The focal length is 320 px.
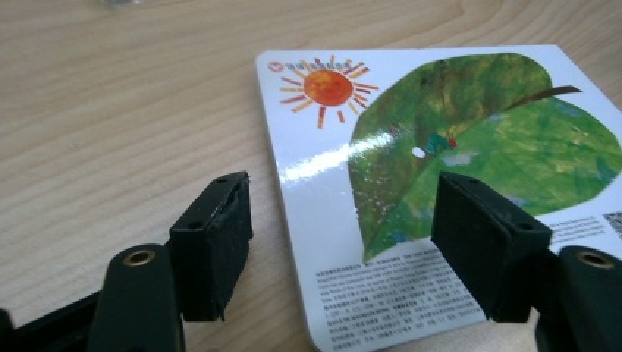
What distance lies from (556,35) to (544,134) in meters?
0.14

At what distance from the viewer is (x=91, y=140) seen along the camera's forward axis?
0.12m

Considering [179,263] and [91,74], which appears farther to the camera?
[91,74]

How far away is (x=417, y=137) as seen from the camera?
127mm

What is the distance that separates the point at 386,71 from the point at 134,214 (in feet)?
0.42

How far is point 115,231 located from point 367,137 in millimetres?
95

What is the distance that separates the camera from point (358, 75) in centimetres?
15.3

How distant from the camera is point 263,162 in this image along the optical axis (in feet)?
0.42

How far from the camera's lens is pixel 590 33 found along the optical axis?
0.786 feet

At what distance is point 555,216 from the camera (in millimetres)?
109

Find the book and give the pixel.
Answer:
(476,145)

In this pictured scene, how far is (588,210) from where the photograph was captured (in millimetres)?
112

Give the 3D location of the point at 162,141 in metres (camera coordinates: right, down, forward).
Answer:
(-0.059, -0.014, 0.127)

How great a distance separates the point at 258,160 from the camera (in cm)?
13.0

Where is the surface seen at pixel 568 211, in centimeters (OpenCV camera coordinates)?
(9.1, 1.3, 11.1)

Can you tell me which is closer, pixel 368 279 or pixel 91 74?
pixel 368 279

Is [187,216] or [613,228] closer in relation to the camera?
[187,216]

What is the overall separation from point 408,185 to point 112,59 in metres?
0.14
